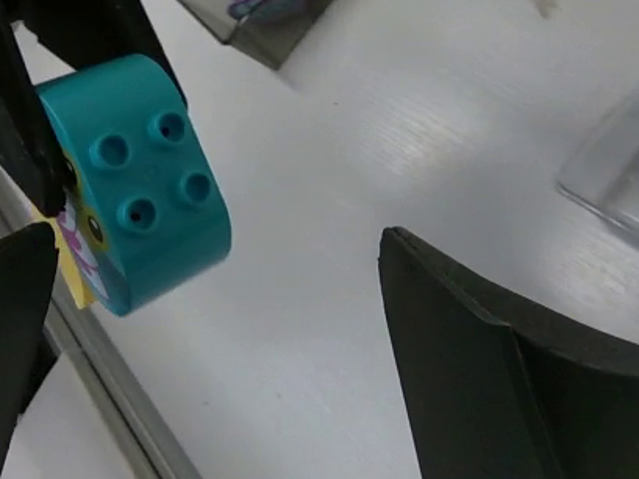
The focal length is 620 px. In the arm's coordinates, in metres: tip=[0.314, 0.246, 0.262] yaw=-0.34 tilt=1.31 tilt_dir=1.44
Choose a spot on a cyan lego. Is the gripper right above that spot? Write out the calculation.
Cyan lego: pixel (147, 202)
Where the gripper would land: (218, 239)
Offset right in the picture ≈ -0.007 m
Offset up in the picture ≈ 0.006 m
Picture right, in the arm's axes = (cos(yaw), sin(yaw)) = (cos(-0.34), sin(-0.34)) = (0.943, -0.333)
Picture up, in the arm's axes = (-sin(yaw), cos(yaw)) = (0.333, 0.943)
Move = offset right × picture right + offset up × picture up = -0.007 × (0.943, -0.333) + 0.006 × (0.333, 0.943) = (-0.005, 0.008) m
Target = tip + move = (0.314, 0.246) + (-0.005, 0.008) = (0.309, 0.254) m
Distance to move = √((-0.005)² + 0.008²) = 0.009 m
Lined up (within 0.02 m)? 0.009 < 0.02, so yes
